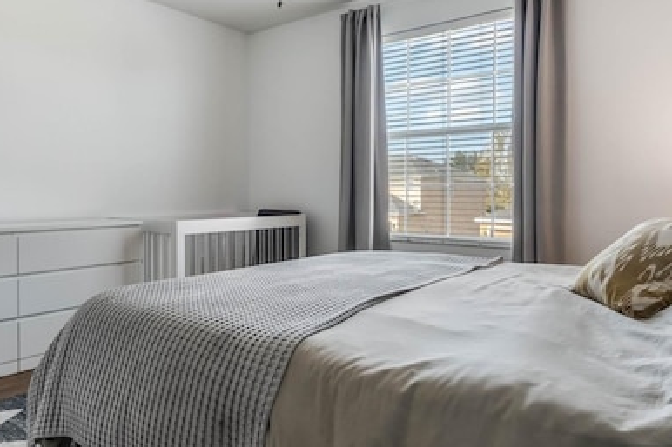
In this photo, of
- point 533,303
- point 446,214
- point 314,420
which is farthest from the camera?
point 446,214

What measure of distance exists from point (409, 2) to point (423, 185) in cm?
133

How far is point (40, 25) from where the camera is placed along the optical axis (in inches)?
119

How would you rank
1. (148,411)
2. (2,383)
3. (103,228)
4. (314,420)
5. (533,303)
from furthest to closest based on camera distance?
(103,228) → (2,383) → (533,303) → (148,411) → (314,420)

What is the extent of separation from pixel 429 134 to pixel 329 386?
2.96m

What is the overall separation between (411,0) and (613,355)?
10.5 feet

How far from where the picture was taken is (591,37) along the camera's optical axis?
3173 millimetres

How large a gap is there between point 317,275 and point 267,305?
0.53 m

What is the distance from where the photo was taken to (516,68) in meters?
3.28

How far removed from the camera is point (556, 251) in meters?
3.23

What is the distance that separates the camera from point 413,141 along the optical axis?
12.6 feet

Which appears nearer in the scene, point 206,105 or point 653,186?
point 653,186

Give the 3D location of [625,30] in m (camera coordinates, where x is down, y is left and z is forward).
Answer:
(-1.09, -1.59, 3.09)

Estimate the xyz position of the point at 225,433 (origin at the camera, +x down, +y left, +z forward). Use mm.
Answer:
(480, 258, 1160)

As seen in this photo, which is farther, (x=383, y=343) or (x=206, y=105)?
(x=206, y=105)

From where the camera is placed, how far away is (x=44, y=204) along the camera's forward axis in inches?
123

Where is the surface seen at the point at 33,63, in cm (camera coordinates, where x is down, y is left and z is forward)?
(-105, 197, 300)

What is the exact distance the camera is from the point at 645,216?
307cm

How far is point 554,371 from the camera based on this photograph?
3.35 ft

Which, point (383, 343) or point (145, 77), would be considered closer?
point (383, 343)

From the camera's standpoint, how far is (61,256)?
2.78 meters

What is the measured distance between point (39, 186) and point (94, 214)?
1.51ft

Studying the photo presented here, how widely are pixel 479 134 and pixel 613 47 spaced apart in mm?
864
